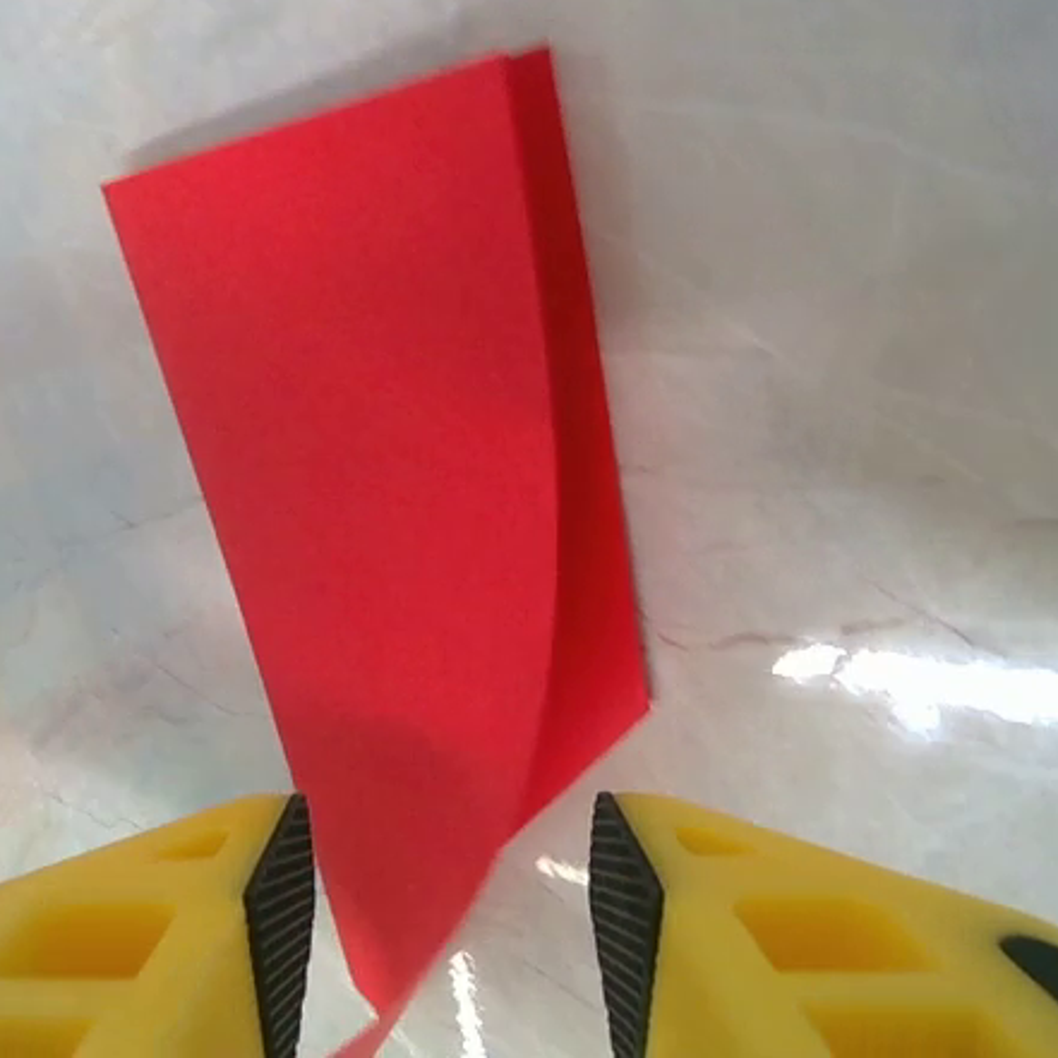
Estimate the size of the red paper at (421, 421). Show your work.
True span: about 11.2 cm
Opposite edges: (325, 116), (543, 804)
Span in pixels = sqrt((543 - 325)^2 + (804 - 116)^2) = 722 px
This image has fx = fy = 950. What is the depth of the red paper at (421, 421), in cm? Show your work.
Depth = focal length * true span / span in pixels = 950 * 11.2 / 722 = 14.7 cm
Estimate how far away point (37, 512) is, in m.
0.250
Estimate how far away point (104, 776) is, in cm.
28.6
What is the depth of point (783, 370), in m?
0.112
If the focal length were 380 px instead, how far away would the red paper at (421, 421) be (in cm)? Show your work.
Depth = focal length * true span / span in pixels = 380 * 11.2 / 722 = 5.9 cm
